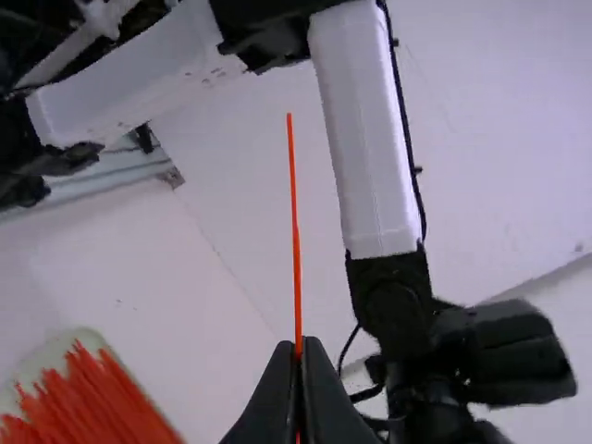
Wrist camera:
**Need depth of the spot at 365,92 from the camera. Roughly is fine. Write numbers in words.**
ten inches

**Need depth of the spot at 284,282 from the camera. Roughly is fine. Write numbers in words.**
thirty-five inches

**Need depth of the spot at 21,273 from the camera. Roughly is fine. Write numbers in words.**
seventeen inches

